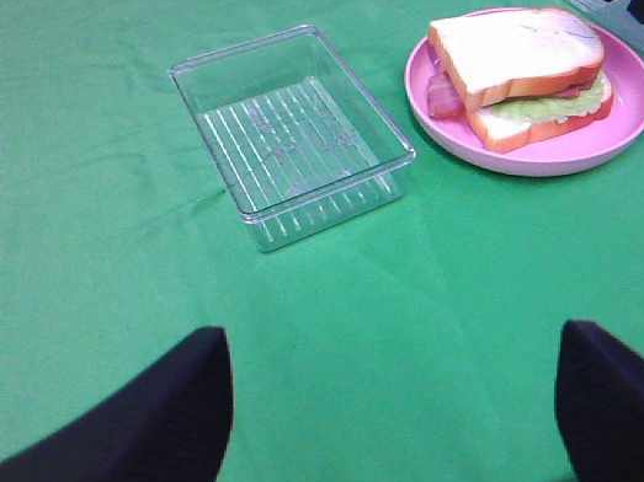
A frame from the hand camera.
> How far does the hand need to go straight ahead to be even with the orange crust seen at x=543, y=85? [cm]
38.9 centimeters
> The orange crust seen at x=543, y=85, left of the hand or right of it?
right
